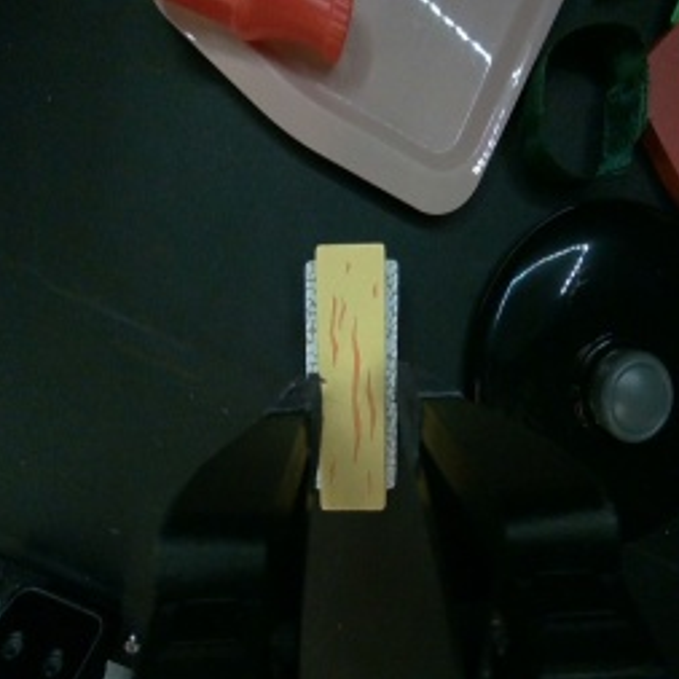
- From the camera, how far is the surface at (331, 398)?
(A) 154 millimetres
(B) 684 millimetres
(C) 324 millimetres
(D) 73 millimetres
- A
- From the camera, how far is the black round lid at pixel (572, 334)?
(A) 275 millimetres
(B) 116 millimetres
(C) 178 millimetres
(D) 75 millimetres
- C
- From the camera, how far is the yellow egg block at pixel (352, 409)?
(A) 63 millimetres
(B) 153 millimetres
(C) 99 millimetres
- B
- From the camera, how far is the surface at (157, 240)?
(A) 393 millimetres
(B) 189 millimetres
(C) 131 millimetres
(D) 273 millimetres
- B
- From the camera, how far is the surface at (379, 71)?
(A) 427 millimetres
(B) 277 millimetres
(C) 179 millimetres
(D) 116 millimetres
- C
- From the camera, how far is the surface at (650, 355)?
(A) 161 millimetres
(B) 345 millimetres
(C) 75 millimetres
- A
